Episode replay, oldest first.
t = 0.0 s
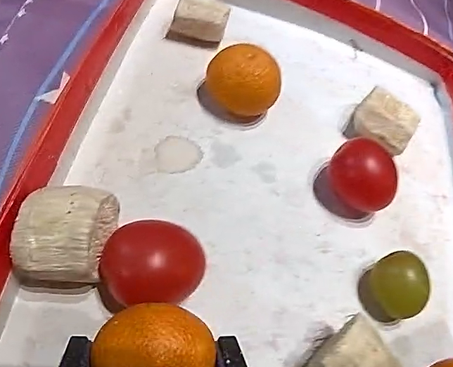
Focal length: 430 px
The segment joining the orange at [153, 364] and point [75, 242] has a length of 47 mm.
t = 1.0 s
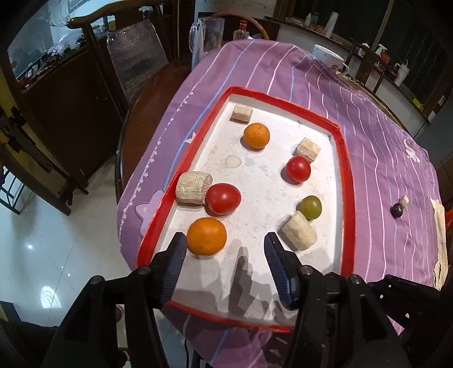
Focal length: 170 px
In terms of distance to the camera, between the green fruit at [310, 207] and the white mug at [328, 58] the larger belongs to the white mug.
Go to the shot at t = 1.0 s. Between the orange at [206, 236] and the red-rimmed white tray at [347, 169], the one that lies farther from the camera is the red-rimmed white tray.
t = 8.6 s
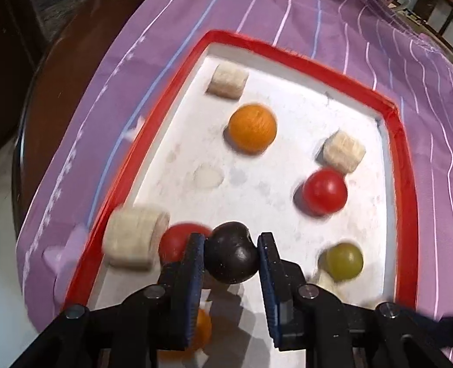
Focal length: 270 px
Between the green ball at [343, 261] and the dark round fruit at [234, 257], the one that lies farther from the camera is the green ball.
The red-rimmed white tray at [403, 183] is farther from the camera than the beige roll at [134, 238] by 65 mm.
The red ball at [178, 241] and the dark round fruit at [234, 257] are 38 mm apart.
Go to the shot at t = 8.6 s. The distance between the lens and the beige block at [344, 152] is 185 mm.
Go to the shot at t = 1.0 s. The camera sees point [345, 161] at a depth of 210 mm.
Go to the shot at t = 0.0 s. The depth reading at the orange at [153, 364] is 96 mm.
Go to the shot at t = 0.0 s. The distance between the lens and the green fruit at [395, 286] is 156 mm.
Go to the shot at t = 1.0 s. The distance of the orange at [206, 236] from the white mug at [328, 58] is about 551 mm.
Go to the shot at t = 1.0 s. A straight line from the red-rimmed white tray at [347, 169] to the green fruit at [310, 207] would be 98 mm long.
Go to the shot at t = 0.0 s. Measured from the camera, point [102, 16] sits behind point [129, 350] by 126 mm.
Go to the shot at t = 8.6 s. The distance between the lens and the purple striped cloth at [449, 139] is 267 mm.
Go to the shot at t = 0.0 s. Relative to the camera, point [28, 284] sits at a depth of 138 mm.
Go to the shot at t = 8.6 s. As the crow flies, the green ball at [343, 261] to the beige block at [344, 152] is 81 mm.
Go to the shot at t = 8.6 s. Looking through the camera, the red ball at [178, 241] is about 134 mm away.
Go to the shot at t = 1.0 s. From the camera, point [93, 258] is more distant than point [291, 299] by 692 mm.
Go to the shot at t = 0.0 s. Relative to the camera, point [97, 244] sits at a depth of 129 mm.
